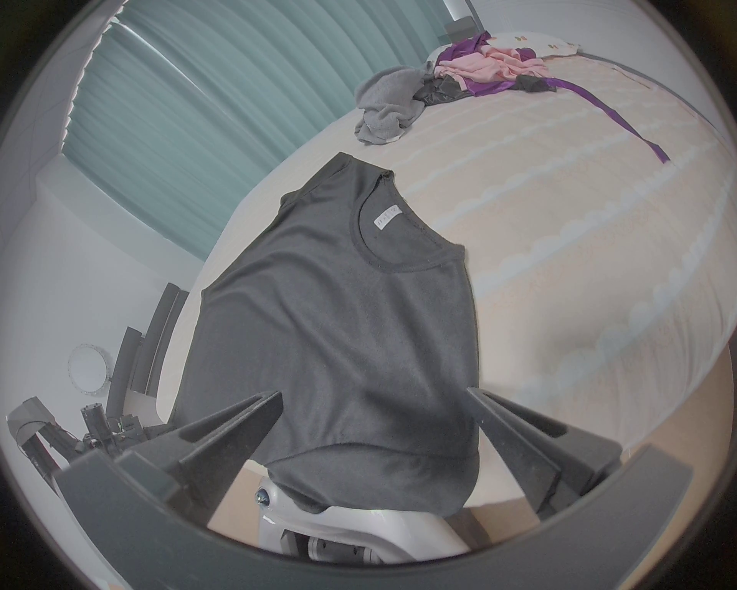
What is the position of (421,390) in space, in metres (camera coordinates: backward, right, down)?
(-0.115, 0.033, 0.060)

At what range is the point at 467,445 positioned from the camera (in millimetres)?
86

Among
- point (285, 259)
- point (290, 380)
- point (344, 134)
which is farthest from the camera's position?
point (344, 134)

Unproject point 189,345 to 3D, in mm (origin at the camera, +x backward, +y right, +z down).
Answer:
(-441, -517, 147)

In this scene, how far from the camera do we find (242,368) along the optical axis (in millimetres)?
228

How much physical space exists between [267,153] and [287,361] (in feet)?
5.80

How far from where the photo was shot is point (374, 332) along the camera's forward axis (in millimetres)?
154

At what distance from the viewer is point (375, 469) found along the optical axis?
10.0 centimetres

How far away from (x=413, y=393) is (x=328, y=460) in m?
0.08

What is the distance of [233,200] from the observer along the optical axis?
60.99 inches

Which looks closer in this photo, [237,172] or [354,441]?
[354,441]

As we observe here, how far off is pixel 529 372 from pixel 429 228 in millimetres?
141

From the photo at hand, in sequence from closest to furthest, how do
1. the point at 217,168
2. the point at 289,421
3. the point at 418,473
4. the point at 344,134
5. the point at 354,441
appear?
the point at 418,473 < the point at 354,441 < the point at 289,421 < the point at 344,134 < the point at 217,168

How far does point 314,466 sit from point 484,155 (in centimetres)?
34.7

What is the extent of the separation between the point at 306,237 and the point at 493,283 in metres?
0.26

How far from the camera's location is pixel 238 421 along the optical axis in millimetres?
56

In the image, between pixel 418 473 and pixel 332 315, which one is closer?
pixel 418 473

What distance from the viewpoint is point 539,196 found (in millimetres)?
128

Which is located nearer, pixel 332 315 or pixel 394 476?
pixel 394 476

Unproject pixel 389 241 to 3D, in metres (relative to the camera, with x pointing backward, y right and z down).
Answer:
(-0.194, 0.021, -0.053)

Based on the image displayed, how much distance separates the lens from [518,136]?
0.17 m

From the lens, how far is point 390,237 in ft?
0.64

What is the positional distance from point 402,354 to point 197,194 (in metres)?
2.33
